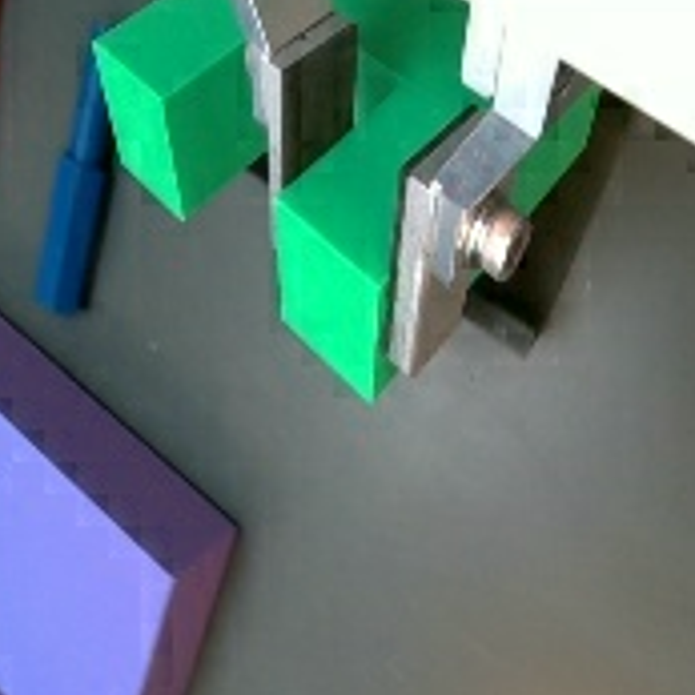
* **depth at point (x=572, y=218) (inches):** 9
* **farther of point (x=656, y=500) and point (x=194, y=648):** point (x=194, y=648)
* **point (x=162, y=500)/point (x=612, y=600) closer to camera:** point (x=612, y=600)
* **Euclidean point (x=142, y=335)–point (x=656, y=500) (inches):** 9
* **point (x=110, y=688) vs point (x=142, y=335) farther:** point (x=142, y=335)
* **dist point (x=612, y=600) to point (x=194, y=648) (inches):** 7
